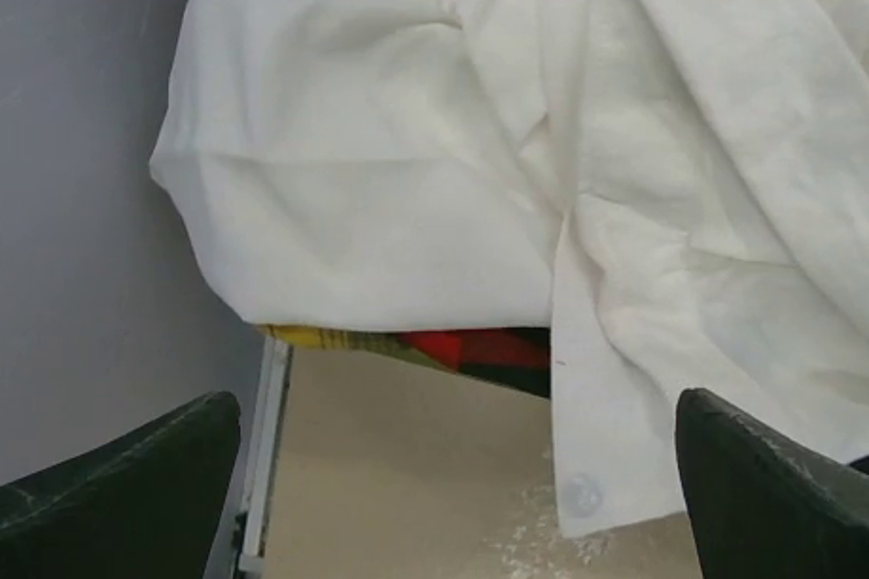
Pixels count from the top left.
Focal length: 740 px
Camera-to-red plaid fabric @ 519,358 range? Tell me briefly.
It's roughly 25.1 cm from the lens.
